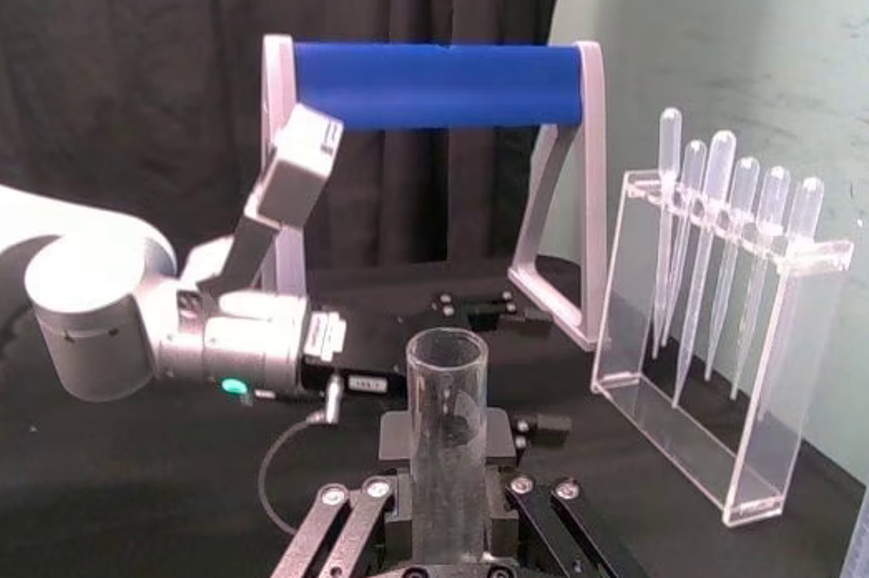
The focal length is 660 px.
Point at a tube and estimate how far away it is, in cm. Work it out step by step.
Location: (444, 357)
Edges: (412, 445), (484, 445)
Apparent size = 484 − 412 = 72 px
Real size ≈ 1.6 cm
Distance from the camera = focal length × real size / apparent size = 660 × 1.6 / 72 = 14.7 cm
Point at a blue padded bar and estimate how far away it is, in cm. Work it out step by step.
Location: (378, 87)
Edges: (437, 45), (437, 127)
Apparent size = 127 − 45 = 82 px
Real size ≈ 6.7 cm
Distance from the camera = focal length × real size / apparent size = 660 × 6.7 / 82 = 53.9 cm
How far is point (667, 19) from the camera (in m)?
1.04
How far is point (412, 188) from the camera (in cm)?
106.3
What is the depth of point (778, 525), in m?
0.41
